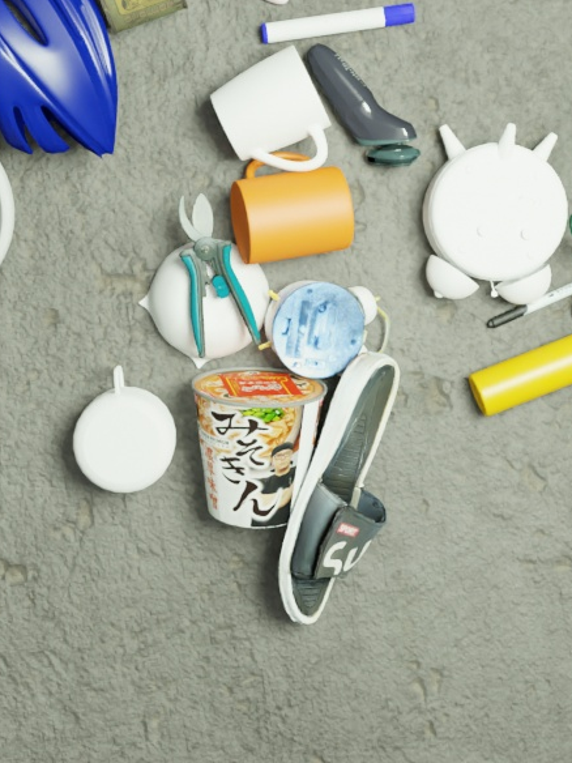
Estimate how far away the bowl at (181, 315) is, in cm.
112.2
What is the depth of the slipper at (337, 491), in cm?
110.0
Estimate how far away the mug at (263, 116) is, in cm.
109.2
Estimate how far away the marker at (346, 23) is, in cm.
112.0
